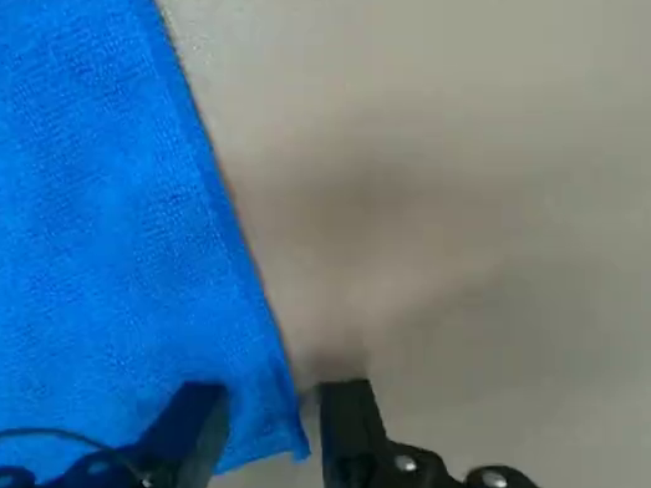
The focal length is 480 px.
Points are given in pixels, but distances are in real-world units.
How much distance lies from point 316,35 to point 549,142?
0.078 m

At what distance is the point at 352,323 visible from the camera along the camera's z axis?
0.160m

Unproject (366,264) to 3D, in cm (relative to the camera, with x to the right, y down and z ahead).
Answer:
(1.3, 0.7, 15.6)

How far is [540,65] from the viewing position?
5.68 inches

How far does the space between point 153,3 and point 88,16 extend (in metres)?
0.018

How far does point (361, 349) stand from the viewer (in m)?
0.163

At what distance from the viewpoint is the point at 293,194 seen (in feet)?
0.488

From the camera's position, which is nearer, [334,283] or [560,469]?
[334,283]

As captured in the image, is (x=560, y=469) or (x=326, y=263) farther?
(x=560, y=469)

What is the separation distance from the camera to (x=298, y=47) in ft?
0.455

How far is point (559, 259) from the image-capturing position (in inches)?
6.29

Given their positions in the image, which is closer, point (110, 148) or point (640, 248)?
point (110, 148)

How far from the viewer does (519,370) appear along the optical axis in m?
0.169

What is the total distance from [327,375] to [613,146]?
11.6 centimetres

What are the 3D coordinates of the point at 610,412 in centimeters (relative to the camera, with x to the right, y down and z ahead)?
(10.3, 6.1, 17.5)

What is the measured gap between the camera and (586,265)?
0.161 m

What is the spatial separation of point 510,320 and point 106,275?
0.438ft

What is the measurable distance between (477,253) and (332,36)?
80 millimetres

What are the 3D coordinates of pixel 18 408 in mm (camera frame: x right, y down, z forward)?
(-105, 56, 158)

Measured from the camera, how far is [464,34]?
0.462 feet

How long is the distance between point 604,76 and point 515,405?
0.111 m
